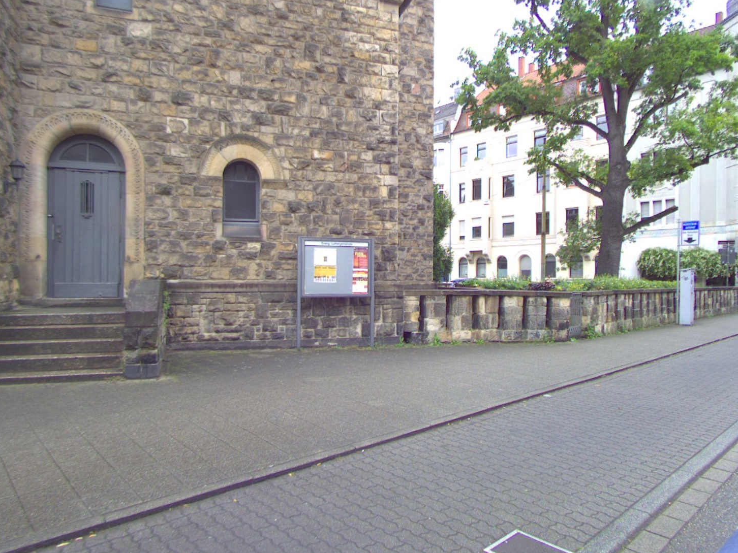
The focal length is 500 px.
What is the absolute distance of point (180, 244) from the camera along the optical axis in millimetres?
8719

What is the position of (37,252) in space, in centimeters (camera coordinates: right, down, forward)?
(-541, -38, 802)

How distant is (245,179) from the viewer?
35.4ft

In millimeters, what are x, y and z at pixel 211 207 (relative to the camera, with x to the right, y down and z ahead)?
(-2820, -1187, 8910)

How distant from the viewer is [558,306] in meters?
11.2

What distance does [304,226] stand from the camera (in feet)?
31.1

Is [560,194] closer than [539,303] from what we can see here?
No

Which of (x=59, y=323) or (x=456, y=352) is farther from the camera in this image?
(x=456, y=352)

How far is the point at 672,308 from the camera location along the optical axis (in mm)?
16347

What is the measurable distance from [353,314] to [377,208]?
2.07 metres

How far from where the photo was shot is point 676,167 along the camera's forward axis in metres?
22.6

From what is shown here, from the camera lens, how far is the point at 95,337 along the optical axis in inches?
272

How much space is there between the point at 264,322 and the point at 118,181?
137 inches

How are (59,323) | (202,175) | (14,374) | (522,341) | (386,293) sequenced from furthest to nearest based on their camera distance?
(522,341) → (386,293) → (202,175) → (59,323) → (14,374)

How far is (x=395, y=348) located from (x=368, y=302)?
3.30 feet

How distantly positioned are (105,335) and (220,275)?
2333mm

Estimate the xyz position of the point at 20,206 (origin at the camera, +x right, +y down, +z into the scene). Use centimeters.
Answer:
(-562, -108, 791)

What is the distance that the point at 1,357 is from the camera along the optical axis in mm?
6323

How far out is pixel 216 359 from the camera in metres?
7.86

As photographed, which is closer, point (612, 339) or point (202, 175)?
point (202, 175)

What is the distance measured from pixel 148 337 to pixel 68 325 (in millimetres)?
1583

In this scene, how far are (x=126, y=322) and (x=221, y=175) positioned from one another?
11.4 ft

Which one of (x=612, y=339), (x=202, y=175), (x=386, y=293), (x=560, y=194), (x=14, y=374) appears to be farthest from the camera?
(x=560, y=194)
